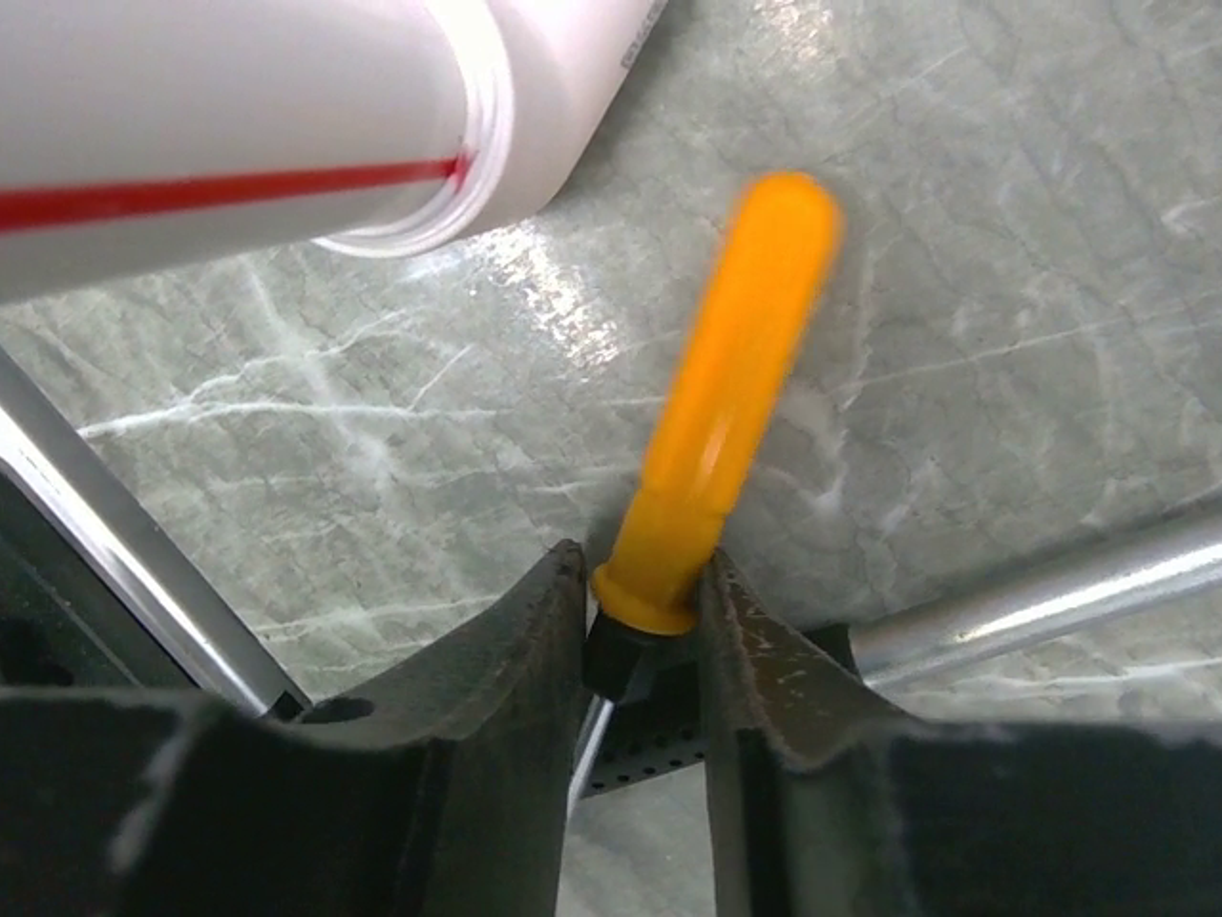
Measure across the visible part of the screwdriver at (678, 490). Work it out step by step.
Physical size ≈ 1.5 cm
Endpoints: (642, 476), (729, 510)
Size in the image = √((729 − 642)² + (510 − 476)²) = 93 px
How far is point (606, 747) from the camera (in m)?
0.151
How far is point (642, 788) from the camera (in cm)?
17.3
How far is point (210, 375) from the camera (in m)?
0.153
